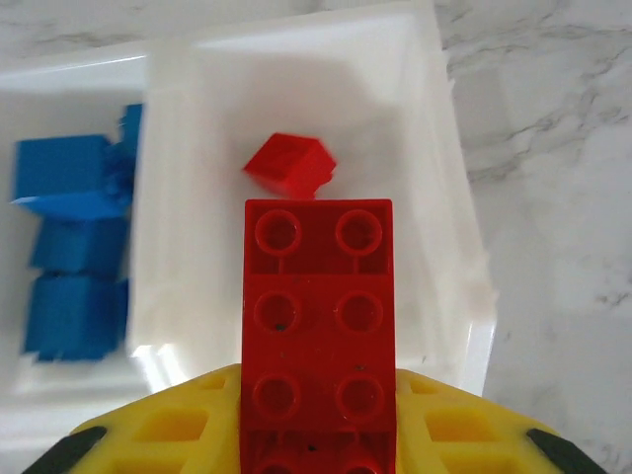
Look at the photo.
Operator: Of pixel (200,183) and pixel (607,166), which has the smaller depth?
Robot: pixel (200,183)
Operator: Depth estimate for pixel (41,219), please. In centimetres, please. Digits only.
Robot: 21.0
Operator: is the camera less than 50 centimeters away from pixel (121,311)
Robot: Yes
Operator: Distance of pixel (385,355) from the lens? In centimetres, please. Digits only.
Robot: 7.4
